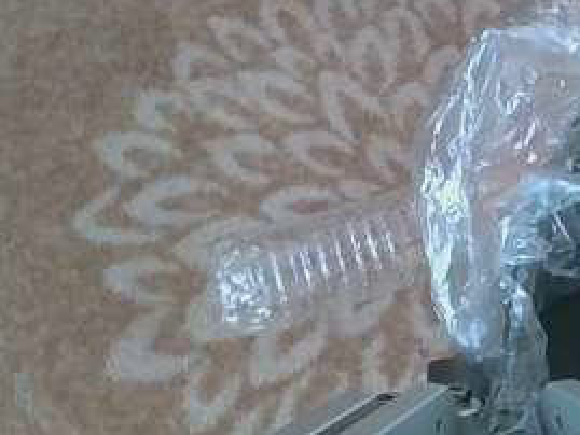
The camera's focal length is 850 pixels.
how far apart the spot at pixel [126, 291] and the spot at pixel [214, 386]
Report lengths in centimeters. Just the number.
8
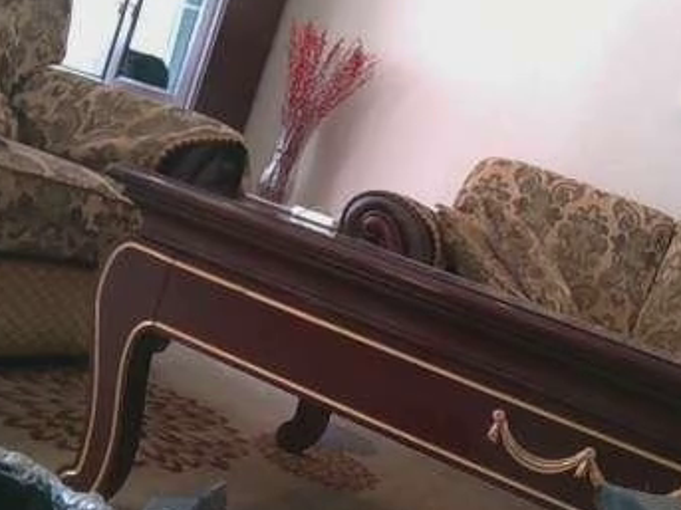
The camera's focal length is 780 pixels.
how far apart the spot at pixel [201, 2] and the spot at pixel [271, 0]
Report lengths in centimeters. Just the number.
31
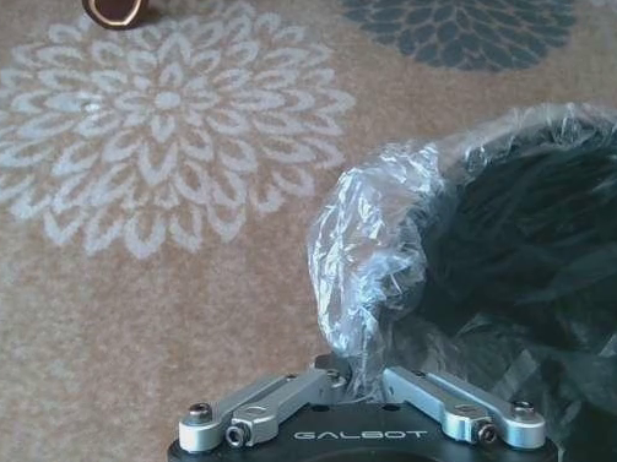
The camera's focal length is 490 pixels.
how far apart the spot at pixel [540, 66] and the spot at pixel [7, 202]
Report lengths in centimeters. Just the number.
69
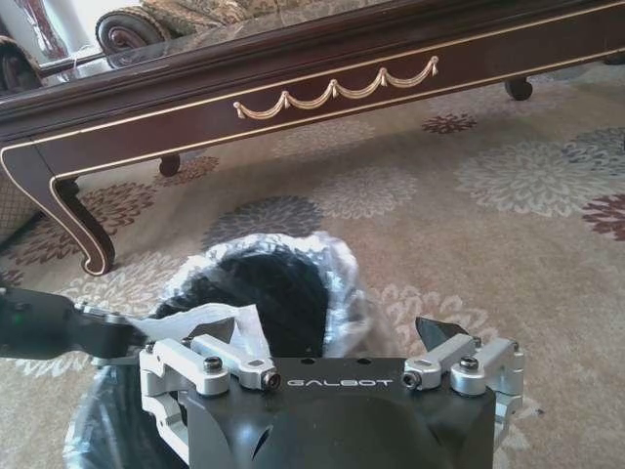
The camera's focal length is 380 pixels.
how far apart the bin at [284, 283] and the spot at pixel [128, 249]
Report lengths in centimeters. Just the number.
106
